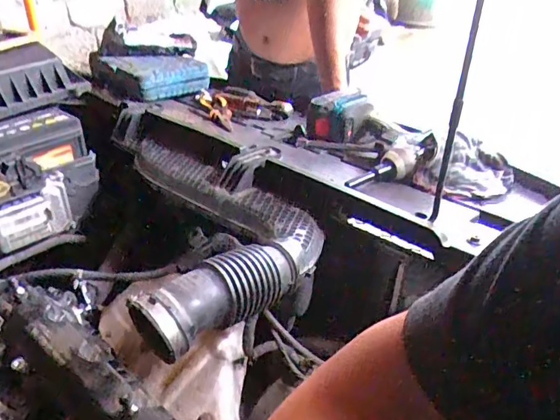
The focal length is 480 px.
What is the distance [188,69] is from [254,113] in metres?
0.20

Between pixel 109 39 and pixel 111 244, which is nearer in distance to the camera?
pixel 111 244

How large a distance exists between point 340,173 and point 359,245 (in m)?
0.11

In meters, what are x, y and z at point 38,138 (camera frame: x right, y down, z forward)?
(-0.409, -0.121, 0.818)

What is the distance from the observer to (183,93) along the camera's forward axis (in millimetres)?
1015

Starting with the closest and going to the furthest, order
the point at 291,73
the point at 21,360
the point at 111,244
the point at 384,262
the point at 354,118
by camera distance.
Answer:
the point at 21,360 → the point at 384,262 → the point at 354,118 → the point at 111,244 → the point at 291,73

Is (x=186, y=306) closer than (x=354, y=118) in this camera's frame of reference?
Yes

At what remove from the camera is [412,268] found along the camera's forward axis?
2.258 feet

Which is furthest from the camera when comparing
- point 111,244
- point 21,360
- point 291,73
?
point 291,73

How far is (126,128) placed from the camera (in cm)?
90.4

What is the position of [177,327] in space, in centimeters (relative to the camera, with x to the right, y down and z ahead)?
(-9.1, 10.4, 42.8)

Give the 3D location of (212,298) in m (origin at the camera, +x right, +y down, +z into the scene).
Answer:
(-0.063, 0.083, 0.451)

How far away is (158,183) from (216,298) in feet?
1.21

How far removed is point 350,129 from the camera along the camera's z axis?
2.656ft

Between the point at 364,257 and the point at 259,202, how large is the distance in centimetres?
17.0

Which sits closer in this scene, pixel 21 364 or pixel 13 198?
pixel 21 364

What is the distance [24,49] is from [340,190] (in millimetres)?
657

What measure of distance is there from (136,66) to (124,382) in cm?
70.1

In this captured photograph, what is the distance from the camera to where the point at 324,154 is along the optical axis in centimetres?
78.0

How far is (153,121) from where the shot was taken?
0.89 m

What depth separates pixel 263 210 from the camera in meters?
0.67

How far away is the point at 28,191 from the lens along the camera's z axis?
2.507ft

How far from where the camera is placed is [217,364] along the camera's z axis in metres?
0.56
